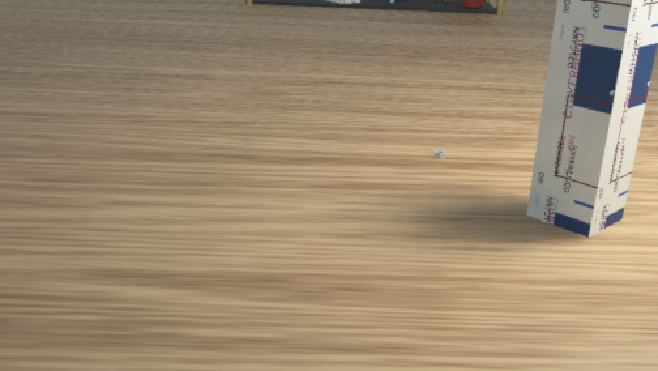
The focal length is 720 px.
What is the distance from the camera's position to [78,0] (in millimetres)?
1981

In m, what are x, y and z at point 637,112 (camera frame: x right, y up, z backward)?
(0.275, 0.065, -0.635)

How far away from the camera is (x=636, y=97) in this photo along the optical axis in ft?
2.048

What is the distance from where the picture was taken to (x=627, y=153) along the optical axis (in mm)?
645

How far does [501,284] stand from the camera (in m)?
0.557

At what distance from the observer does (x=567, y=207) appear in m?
0.650

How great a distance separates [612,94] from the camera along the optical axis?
0.595 m

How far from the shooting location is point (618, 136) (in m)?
0.622

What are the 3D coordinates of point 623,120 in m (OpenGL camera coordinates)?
(0.256, 0.056, -0.620)

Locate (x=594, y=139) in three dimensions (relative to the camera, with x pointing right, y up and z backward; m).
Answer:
(0.229, 0.040, -0.616)

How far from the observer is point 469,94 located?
1138mm

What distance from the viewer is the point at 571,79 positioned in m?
0.621
